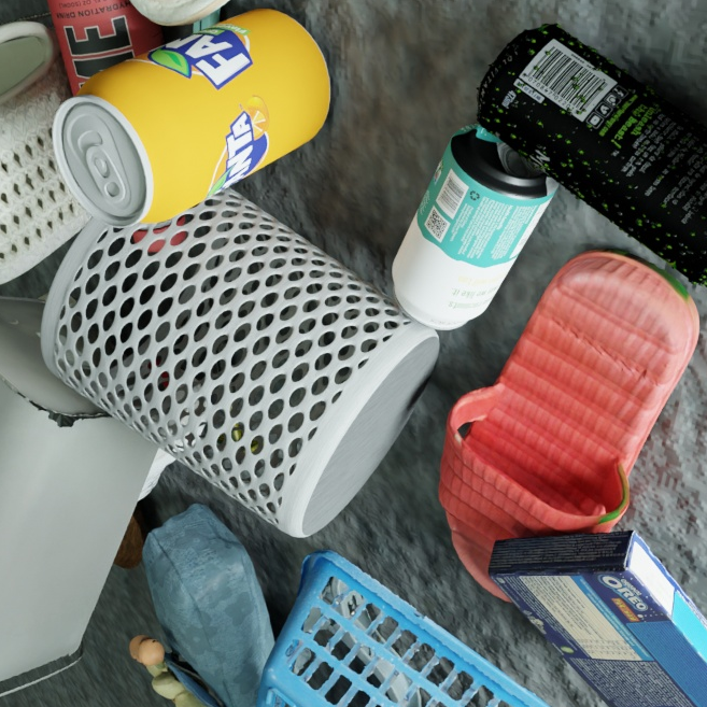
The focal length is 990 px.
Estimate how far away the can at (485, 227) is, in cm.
49.4
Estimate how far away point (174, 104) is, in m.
0.48
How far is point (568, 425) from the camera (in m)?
0.51
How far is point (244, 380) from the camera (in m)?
0.71
